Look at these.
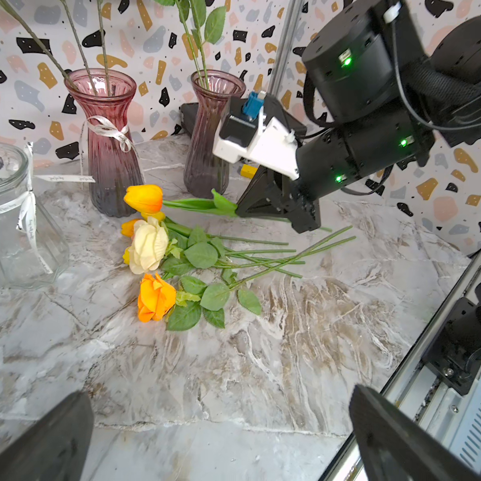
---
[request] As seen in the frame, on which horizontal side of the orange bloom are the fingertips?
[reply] right
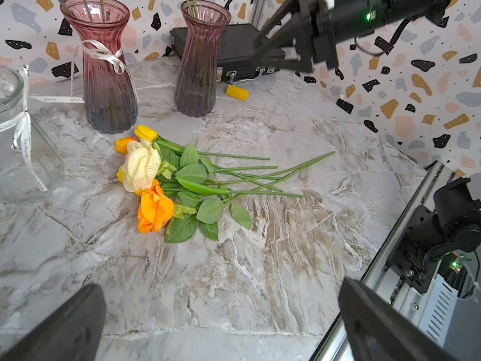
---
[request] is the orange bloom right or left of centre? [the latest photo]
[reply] left
